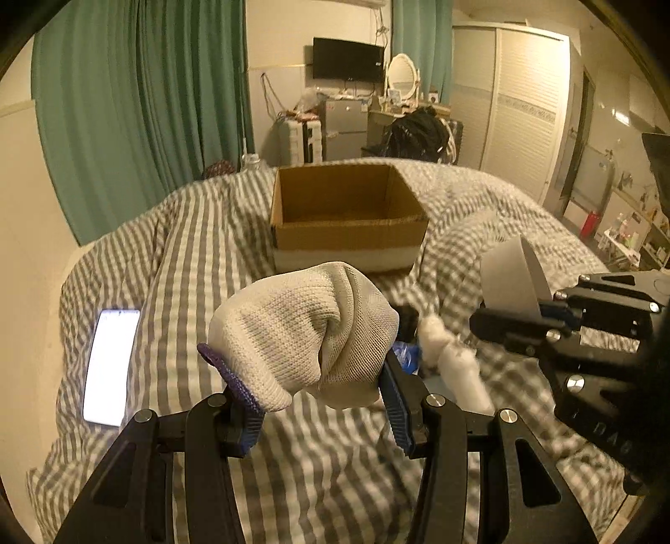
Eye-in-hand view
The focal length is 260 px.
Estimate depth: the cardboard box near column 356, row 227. ~32.0 cm
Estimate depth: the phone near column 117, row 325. ~25.8 cm
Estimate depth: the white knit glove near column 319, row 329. ~9.7 cm
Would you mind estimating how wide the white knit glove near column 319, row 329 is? ~4.6 cm
